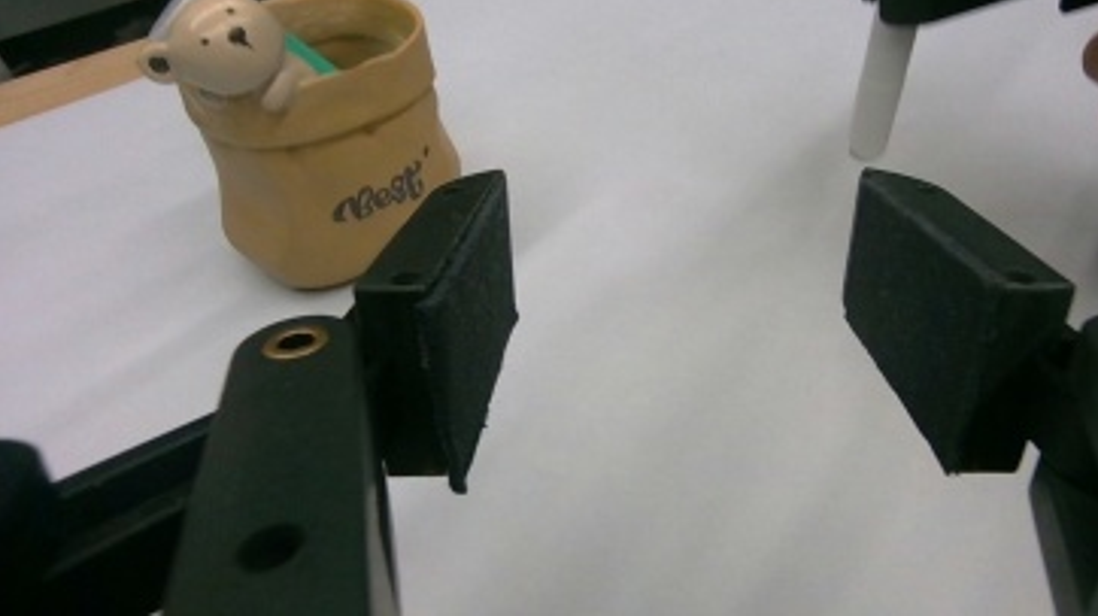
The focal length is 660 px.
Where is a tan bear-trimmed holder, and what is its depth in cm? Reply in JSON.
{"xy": [332, 168], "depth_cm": 20.7}
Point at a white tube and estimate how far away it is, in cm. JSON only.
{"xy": [884, 74], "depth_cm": 18.3}
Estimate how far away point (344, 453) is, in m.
0.062
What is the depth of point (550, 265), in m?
0.246
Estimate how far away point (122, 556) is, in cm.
6.8
